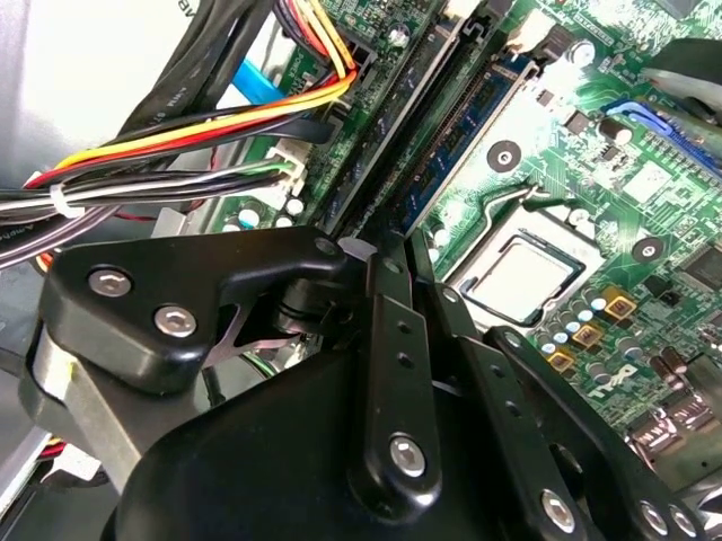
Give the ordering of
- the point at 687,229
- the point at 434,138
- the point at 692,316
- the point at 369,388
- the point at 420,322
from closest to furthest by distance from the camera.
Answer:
the point at 369,388, the point at 420,322, the point at 434,138, the point at 687,229, the point at 692,316

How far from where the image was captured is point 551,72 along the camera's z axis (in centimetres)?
14.3

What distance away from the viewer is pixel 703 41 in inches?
4.09

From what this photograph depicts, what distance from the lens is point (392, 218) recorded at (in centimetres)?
16.0

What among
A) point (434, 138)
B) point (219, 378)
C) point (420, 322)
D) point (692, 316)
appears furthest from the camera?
point (219, 378)

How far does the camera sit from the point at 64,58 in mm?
162

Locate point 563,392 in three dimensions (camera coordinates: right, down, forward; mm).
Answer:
(50, 31, 108)

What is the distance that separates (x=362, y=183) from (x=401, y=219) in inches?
0.74

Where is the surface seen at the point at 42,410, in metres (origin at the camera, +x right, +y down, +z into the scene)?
(-0.058, 0.026, 0.080)

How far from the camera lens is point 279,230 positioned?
4.49 inches

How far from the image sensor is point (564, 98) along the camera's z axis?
0.15 meters

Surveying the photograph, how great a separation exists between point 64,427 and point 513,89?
13.4cm

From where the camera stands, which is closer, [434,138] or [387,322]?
[387,322]

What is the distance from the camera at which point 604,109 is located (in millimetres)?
138

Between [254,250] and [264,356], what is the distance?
123 millimetres

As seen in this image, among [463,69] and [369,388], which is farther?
[463,69]

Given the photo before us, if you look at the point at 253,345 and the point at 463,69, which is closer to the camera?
the point at 253,345

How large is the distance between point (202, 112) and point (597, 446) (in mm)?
115

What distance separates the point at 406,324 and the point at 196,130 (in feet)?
0.22

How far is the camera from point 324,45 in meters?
0.11

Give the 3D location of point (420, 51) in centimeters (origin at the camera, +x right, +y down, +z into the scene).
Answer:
(1.8, -6.4, 13.1)

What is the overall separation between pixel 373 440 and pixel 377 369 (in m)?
0.02

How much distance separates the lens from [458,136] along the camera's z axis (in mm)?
141
